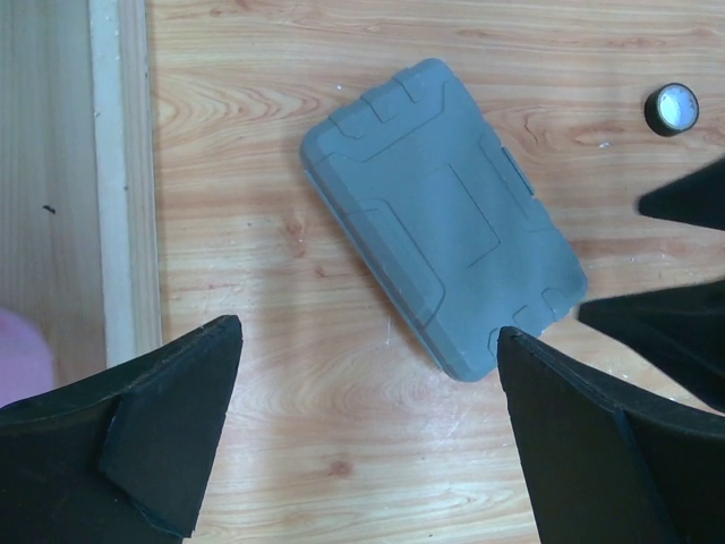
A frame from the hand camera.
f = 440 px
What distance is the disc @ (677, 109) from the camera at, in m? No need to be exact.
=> Roughly 0.37 m.
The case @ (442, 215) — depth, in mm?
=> About 288 mm.
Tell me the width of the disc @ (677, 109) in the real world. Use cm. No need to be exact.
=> The disc @ (677, 109): about 5 cm.
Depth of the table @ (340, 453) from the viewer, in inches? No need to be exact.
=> Looks like 12 in.
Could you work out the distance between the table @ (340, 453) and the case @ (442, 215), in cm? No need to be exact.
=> The distance is about 18 cm.
